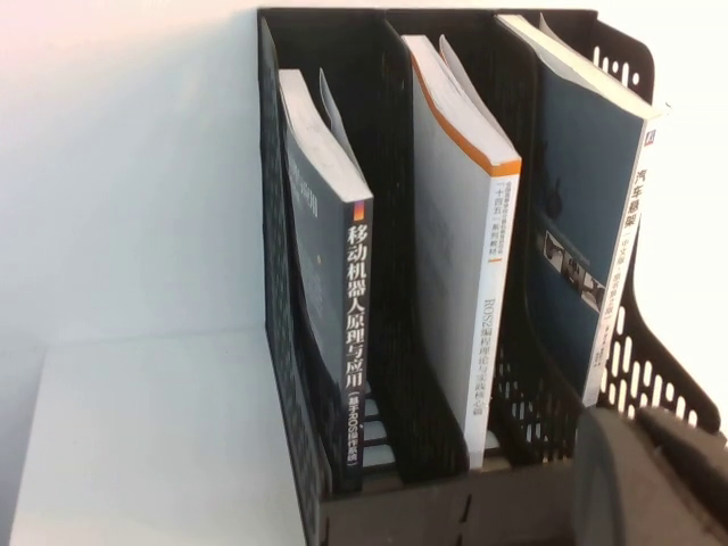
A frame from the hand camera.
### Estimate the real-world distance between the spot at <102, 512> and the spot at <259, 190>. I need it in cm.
26 centimetres.

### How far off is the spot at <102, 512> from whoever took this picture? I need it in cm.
46 centimetres.

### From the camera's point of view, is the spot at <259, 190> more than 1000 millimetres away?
No.

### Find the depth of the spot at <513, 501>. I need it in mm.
412 millimetres.

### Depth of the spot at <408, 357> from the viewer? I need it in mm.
490 millimetres.

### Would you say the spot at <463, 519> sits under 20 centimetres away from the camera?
No.

